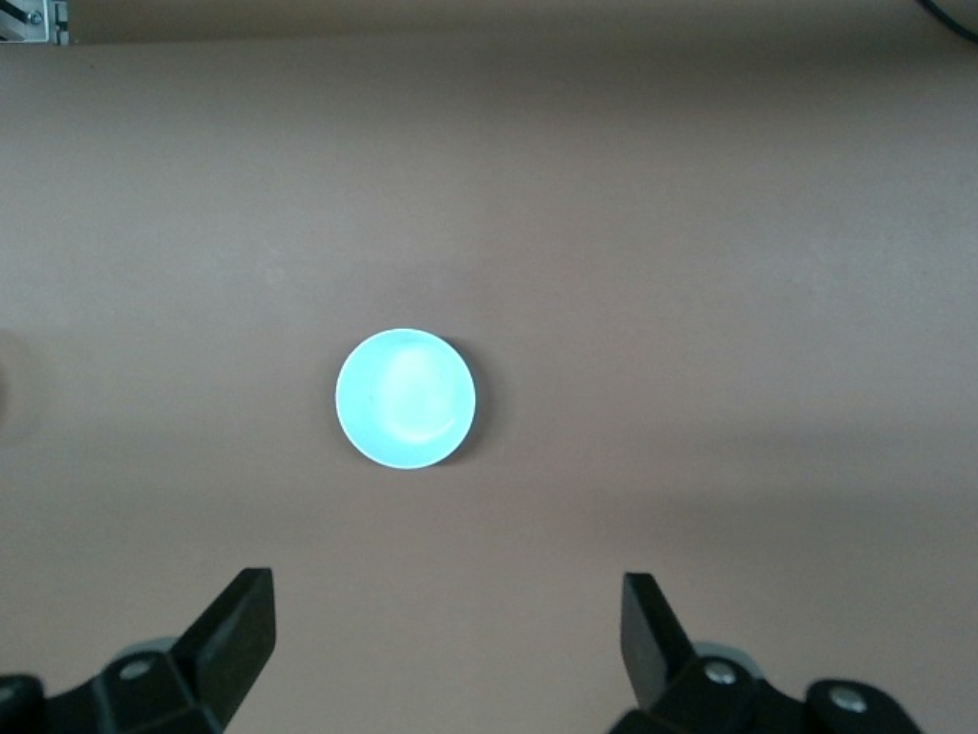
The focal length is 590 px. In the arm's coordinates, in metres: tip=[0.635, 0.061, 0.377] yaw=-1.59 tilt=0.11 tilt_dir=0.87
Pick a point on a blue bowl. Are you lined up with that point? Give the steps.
Blue bowl: pixel (405, 396)
Where the gripper would land: (512, 415)
Offset right in the picture ≈ -0.097 m
Offset up in the picture ≈ 0.017 m
Picture right, in the arm's axes = (cos(yaw), sin(yaw)) = (cos(-1.59), sin(-1.59)) = (-0.019, -1.000)
Picture up, in the arm's axes = (-sin(yaw), cos(yaw)) = (1.000, -0.019)
Move = offset right · picture right + offset up · picture up = -0.097 · (-0.019, -1.000) + 0.017 · (1.000, -0.019) = (0.019, 0.097) m
Goal = tip + move = (0.635, 0.061) + (0.019, 0.097) = (0.654, 0.158) m
Length of the move = √(0.019² + 0.097²) = 0.099 m
Lined up (within 0.02 m)? 0.099 ≥ 0.02, so no
